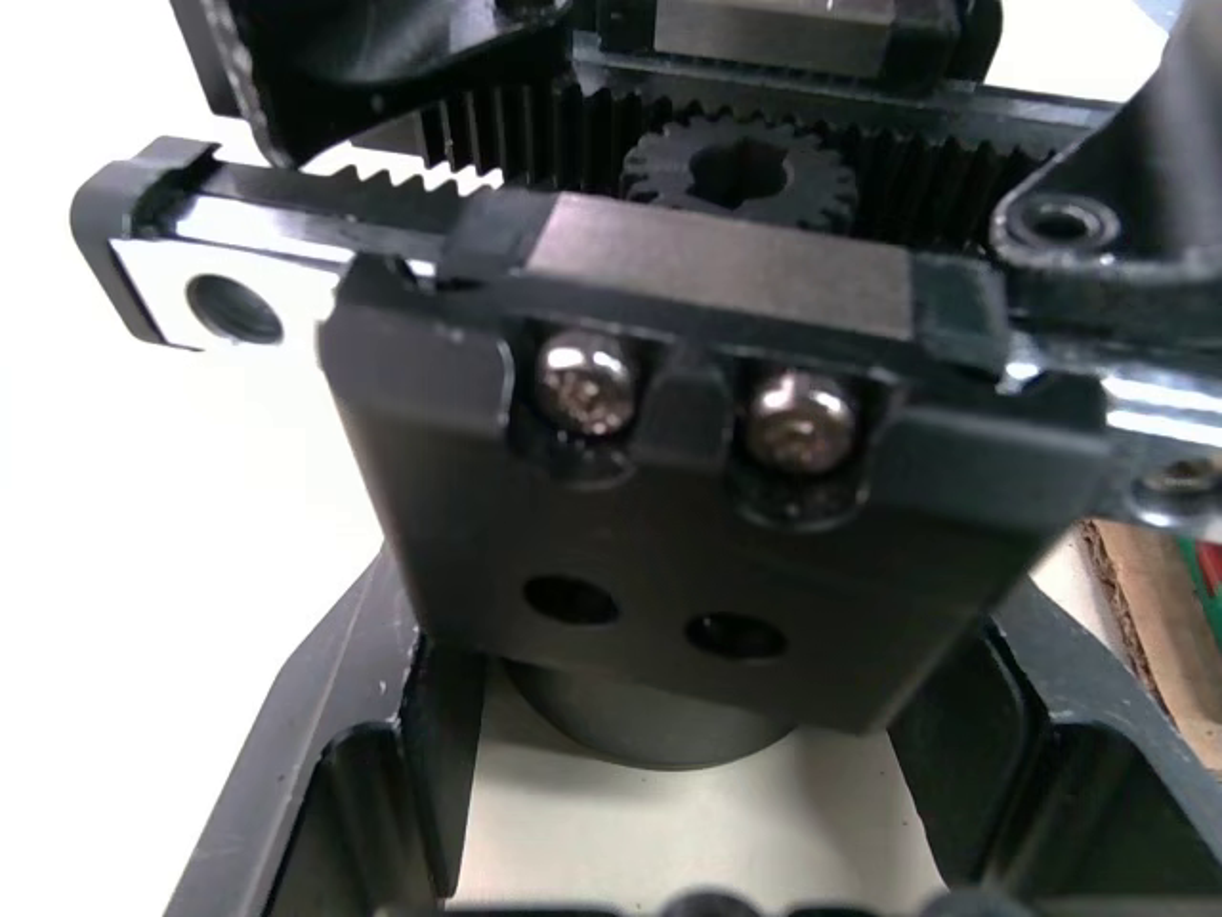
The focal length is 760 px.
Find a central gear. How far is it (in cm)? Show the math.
Location: (760, 172)
Edge pixels: (631, 152), (856, 185)
Size in the image = sqrt((856 - 631)^2 + (185 - 152)^2) = 227 px
True size ≈ 1.8 cm
Distance = focal length * true size / size in the image = 760 * 1.8 / 227 = 6.0 cm
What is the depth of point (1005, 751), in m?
0.07
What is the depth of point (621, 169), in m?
0.07
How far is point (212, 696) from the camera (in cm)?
8.1
